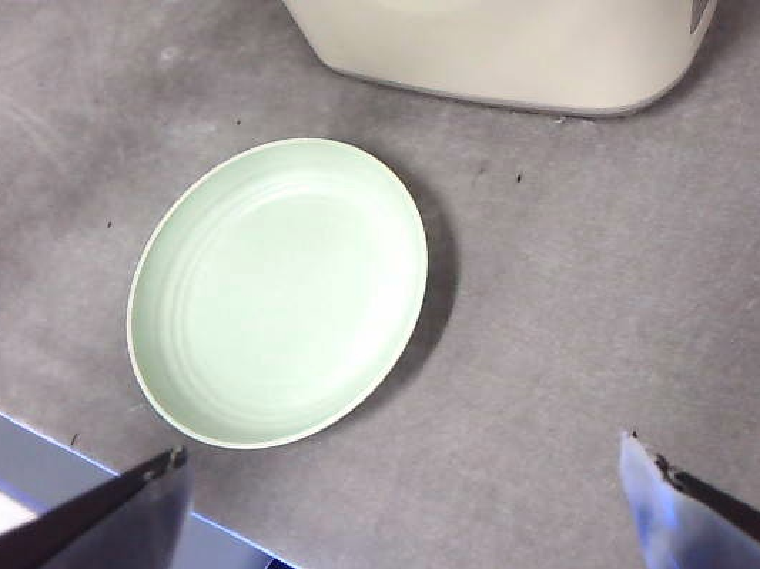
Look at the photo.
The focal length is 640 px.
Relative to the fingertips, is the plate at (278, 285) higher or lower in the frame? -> Higher.
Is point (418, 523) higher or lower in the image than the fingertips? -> Lower.
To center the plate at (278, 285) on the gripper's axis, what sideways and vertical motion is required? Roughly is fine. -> Left by 8 centimeters; down by 4 centimeters.
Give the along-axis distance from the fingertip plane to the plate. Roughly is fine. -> About 27 centimeters.
